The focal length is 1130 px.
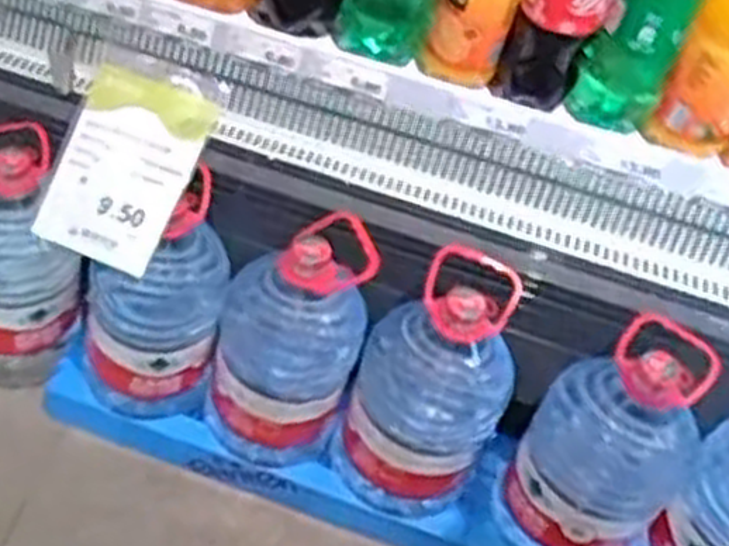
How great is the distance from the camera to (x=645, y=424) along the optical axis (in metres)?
1.234

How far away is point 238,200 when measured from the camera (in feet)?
4.018

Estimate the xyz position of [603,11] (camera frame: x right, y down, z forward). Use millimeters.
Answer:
(240, -266, 1171)

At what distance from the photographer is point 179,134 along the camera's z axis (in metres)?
1.128

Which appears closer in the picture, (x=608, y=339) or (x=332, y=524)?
(x=608, y=339)

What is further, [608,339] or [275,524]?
[275,524]

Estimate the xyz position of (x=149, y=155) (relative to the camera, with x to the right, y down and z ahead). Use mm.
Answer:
(-217, -118, 1126)

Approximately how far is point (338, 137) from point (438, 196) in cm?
12.7

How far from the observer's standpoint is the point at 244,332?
1.234 metres

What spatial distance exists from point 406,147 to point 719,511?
48.7cm

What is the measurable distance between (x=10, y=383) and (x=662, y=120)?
803 millimetres

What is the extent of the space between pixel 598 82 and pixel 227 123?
0.394m

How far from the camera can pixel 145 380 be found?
1249 millimetres

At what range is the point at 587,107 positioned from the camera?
1281mm

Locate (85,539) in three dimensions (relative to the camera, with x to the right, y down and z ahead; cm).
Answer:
(-31.4, 29.9, 127.3)

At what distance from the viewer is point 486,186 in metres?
1.258

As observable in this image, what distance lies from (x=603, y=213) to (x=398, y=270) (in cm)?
22.9

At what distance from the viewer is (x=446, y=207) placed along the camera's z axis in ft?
4.146

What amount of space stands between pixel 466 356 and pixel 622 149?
29.0 centimetres

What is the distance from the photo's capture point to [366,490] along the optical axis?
1325mm
